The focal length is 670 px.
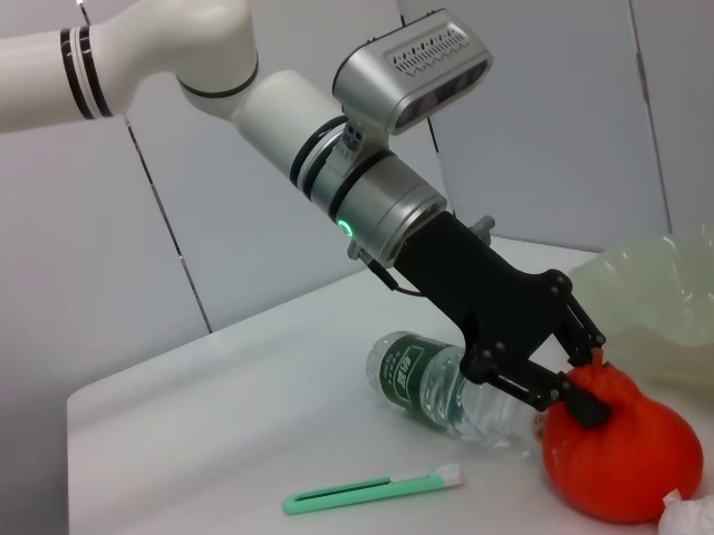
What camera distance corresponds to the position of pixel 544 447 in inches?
15.84

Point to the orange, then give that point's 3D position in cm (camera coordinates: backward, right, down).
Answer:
[625, 451], at (-35.7, 13.6, 9.6)

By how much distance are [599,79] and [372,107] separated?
16.56 inches

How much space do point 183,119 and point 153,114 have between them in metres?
0.04

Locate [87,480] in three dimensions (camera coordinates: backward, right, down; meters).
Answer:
(-0.616, -0.250, 0.192)

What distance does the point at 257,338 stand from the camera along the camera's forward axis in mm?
858

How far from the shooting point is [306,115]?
0.43m

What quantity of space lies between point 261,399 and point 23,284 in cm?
38.1

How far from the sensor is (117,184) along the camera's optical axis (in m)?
0.87

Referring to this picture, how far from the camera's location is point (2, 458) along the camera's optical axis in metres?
0.87

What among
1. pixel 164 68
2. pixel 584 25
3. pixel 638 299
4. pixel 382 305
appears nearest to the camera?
pixel 164 68

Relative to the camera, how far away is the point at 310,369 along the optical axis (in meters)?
0.71

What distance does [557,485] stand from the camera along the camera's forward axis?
392mm

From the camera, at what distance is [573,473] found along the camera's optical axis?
37.3 cm

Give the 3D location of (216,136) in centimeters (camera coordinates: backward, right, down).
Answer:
(-90.7, -19.7, -17.7)

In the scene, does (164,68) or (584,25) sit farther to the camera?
(584,25)

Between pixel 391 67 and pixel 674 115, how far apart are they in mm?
386
